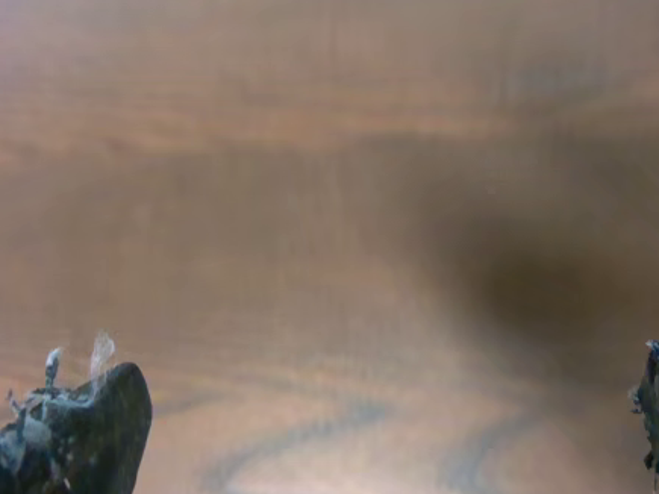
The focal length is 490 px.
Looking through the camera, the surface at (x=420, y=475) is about 10.4 in away.
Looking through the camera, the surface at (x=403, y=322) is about 11.7 in away.
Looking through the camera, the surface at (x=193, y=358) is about 12.6 in away.
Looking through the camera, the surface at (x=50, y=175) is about 15.9 in away.
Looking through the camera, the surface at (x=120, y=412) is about 3.6 in away.
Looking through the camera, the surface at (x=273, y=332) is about 12.4 in away.
